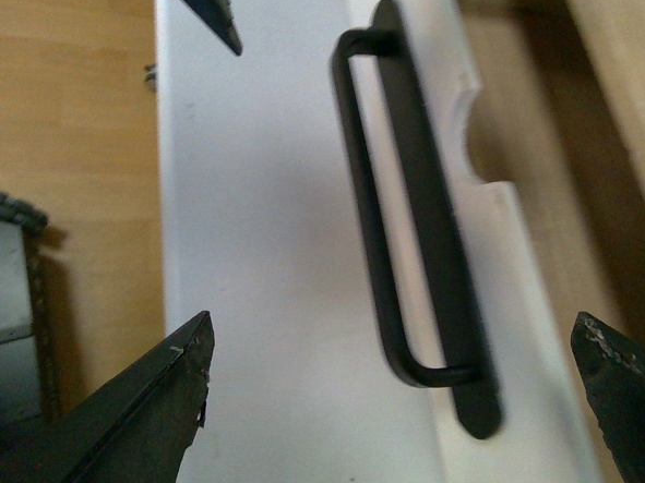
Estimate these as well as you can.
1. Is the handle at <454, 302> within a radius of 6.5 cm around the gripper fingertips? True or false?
false
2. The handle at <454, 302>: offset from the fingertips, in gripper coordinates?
3.4 cm right / 4.3 cm down / 5.9 cm forward
